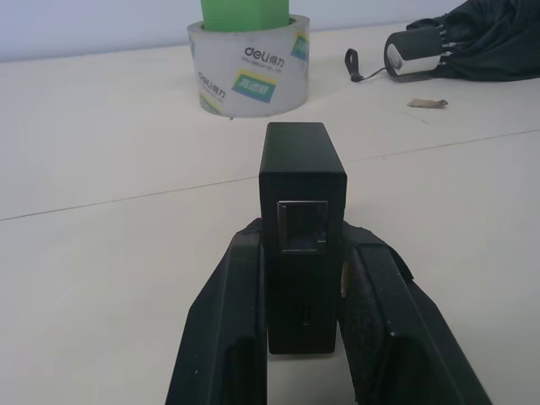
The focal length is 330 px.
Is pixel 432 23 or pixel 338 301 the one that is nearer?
pixel 338 301

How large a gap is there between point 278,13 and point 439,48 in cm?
15.7

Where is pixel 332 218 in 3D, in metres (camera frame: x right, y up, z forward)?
(0.014, -0.003, 0.077)

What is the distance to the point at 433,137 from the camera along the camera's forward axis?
24.1 centimetres

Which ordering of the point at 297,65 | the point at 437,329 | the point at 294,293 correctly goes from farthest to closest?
the point at 297,65, the point at 294,293, the point at 437,329

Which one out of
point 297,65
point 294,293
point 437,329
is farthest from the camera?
point 297,65

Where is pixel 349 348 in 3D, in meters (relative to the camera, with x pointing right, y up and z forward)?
(0.019, -0.034, 0.078)

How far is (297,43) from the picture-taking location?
259mm

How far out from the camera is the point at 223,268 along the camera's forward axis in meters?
0.071

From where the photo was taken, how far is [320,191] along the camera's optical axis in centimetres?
7.5

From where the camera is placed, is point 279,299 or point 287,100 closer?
point 279,299

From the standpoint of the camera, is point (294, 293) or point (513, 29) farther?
point (513, 29)

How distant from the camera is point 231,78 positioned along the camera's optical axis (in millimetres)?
259

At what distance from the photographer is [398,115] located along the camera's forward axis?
276 millimetres

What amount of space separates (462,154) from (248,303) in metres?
0.210

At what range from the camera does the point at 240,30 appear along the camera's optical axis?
0.265m

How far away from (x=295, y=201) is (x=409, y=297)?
3.1 centimetres

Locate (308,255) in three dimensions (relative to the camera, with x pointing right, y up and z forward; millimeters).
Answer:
(9, -12, 80)

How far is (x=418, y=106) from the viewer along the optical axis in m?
0.288

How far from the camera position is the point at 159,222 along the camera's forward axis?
0.579 ft

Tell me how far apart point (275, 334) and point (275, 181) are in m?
0.044

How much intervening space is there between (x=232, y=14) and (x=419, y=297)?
269 millimetres

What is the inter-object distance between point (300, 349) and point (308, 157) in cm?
5.3
